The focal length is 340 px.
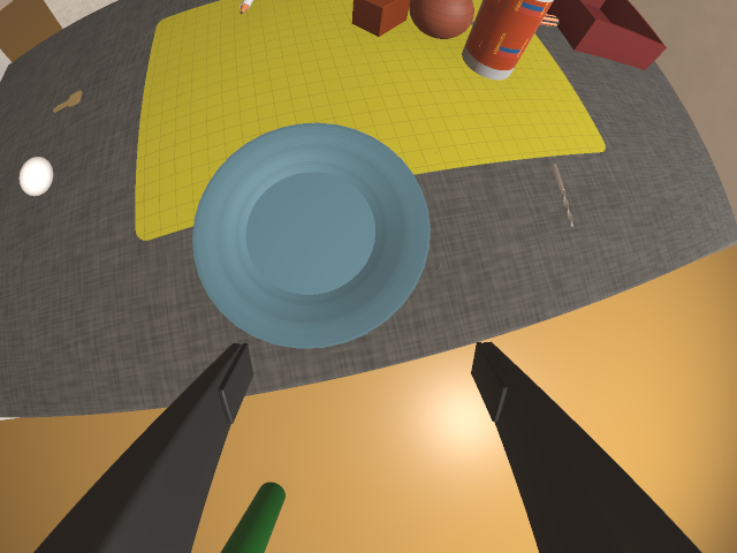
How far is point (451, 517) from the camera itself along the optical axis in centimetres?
95.4

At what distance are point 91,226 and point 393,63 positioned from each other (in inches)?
12.44

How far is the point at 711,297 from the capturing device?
123.9cm

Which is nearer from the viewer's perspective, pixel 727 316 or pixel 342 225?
pixel 342 225

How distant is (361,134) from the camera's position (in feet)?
0.791

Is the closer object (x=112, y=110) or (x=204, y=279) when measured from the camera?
(x=204, y=279)

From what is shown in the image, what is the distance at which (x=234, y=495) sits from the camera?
918 millimetres

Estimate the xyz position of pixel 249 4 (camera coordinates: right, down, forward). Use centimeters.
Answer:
(-13.6, -31.0, 28.6)

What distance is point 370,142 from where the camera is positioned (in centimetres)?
24.1

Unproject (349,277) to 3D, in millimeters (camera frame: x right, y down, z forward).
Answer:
(-13, 0, 232)

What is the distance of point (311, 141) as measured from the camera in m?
0.242

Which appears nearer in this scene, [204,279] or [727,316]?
[204,279]

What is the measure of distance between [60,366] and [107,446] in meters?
1.137

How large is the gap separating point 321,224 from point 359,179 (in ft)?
0.145

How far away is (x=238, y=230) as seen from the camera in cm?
23.1

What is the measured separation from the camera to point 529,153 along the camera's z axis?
0.896 feet

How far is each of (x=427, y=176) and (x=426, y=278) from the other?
0.082 meters
